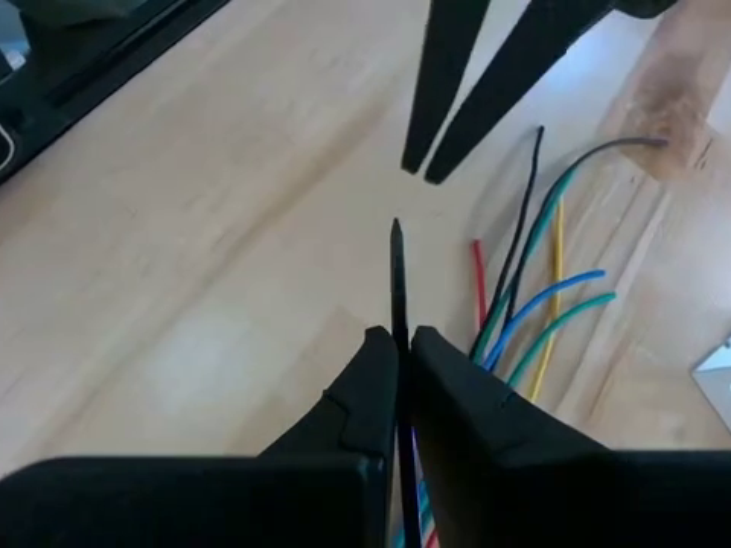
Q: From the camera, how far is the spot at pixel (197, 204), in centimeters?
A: Maybe 18.2 cm.
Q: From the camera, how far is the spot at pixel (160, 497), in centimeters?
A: Maybe 3.3 cm.
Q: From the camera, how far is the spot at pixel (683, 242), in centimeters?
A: Maybe 23.7 cm.
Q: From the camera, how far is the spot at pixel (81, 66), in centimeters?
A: Maybe 17.8 cm.
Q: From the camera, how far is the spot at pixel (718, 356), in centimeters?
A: Maybe 21.1 cm.
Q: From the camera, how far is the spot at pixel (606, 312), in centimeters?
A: Maybe 21.3 cm.
